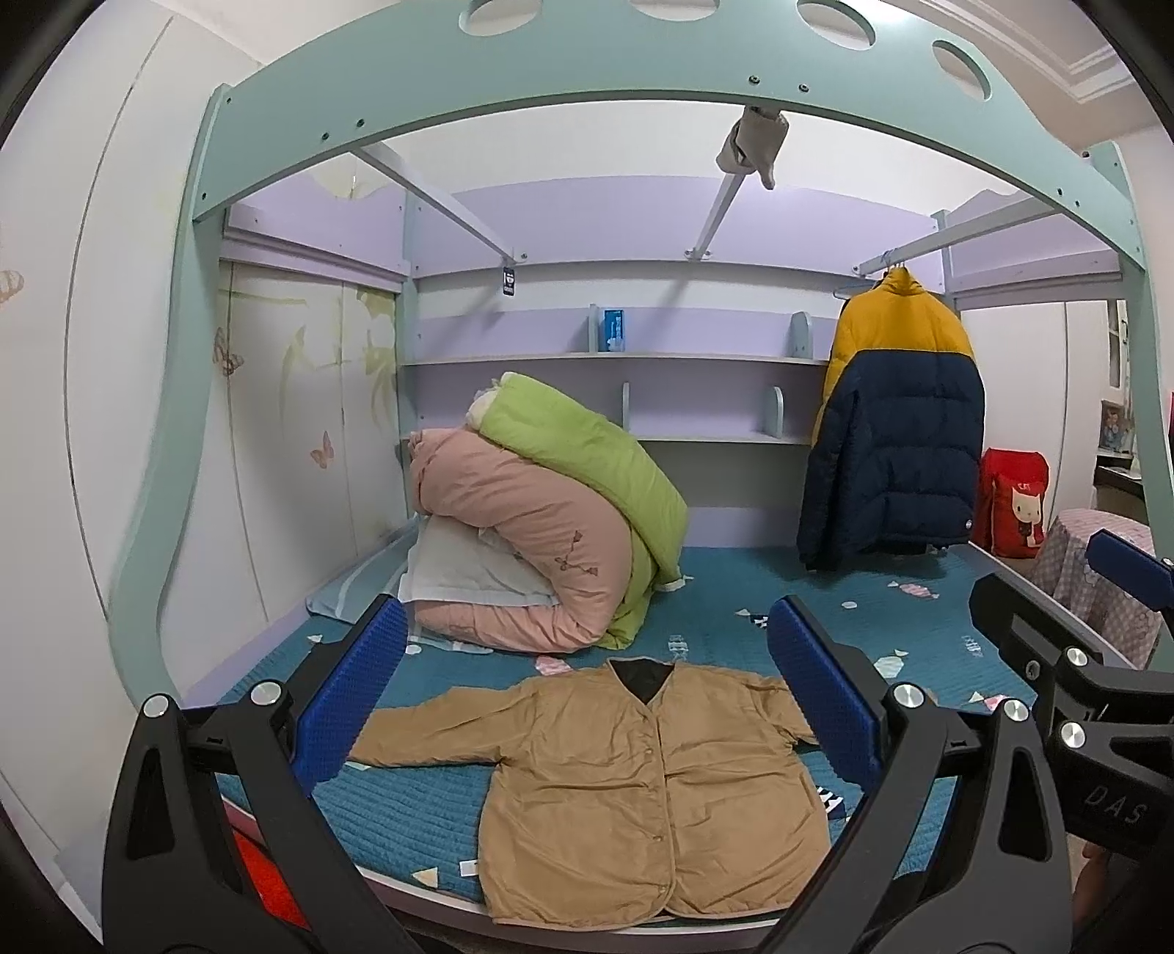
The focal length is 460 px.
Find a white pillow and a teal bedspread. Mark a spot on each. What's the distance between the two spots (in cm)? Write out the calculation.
White pillow: pixel (463, 573), depth: about 94.4 cm
Teal bedspread: pixel (734, 602), depth: about 112.0 cm
Gap in the image plane: about 66.3 cm
Depth gap = 112.0 - 94.4 = 17.6 cm
Total distance = sqrt(gap in the image plane^2 + depth gap^2) = sqrt(66.3^2 + 17.6^2) = 68.6 cm
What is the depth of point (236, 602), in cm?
72.6
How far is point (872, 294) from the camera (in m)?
0.984
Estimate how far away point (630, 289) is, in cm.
134.1
